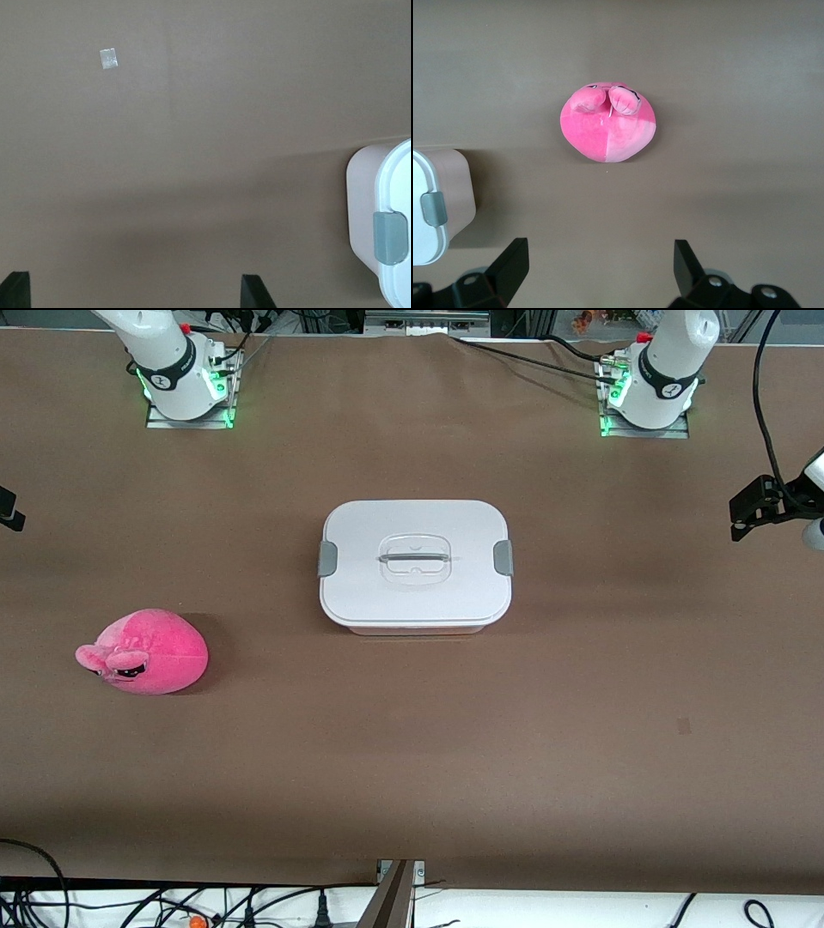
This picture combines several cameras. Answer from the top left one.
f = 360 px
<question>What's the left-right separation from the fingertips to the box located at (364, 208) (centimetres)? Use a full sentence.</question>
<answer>The horizontal offset in the image from the tool tip to the box located at (364, 208) is 29.7 centimeters right.</answer>
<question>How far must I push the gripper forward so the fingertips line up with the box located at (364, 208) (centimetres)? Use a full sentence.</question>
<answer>To be level with the box located at (364, 208), the gripper must still advance 33.0 centimeters.</answer>
